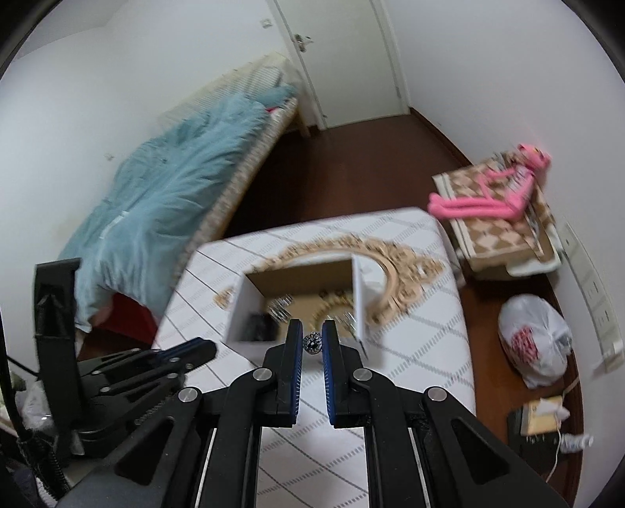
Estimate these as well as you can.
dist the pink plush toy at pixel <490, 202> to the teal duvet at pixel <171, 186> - 102.9 centimeters.
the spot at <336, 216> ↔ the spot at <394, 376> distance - 103.1 centimeters.
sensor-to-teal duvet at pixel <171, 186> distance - 63.9 centimeters.
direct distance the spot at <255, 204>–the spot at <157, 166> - 86.9 centimeters.
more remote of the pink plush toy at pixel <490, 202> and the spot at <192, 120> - The spot at <192, 120>.
